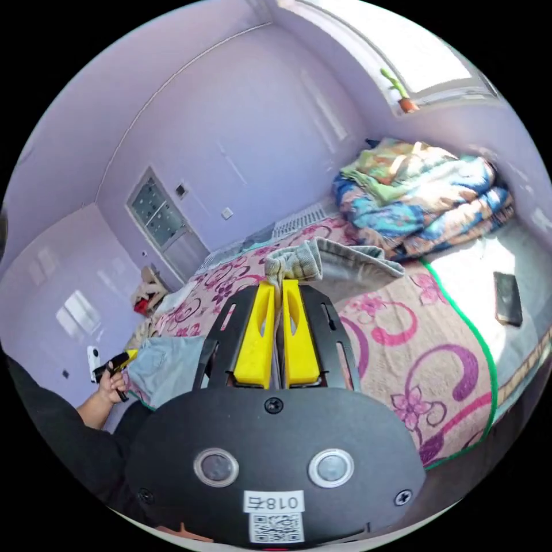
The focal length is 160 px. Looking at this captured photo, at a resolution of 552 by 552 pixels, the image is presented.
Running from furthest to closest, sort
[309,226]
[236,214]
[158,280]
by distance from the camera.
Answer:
[158,280] → [236,214] → [309,226]

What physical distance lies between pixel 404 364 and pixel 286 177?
1587 mm

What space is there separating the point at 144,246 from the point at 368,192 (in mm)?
2921

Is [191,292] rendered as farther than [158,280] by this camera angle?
No

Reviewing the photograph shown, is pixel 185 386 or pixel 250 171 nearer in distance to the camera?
pixel 185 386

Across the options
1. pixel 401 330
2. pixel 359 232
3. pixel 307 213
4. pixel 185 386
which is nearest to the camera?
pixel 401 330

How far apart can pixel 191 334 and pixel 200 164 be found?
1.638 metres

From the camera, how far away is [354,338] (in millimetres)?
323

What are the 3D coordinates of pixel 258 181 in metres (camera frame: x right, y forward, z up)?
(-0.188, 1.388, 0.954)

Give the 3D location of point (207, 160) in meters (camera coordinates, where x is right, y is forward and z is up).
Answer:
(-0.710, 1.281, 1.215)

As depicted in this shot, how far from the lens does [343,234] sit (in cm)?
69.7

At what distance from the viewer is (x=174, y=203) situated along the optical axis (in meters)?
1.601

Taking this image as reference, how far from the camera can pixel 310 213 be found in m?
1.283

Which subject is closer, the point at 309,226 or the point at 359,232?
the point at 359,232

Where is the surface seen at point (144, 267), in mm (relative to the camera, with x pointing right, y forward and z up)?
(-2343, 2271, 245)

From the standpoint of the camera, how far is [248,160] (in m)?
1.268

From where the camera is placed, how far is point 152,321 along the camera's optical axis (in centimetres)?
81.2

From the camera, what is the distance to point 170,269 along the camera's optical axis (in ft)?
7.277

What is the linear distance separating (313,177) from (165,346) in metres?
1.664

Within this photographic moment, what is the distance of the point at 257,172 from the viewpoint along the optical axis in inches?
52.40

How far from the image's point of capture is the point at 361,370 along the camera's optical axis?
0.260 metres

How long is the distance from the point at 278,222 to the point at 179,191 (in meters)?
1.224

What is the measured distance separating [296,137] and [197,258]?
1876 millimetres
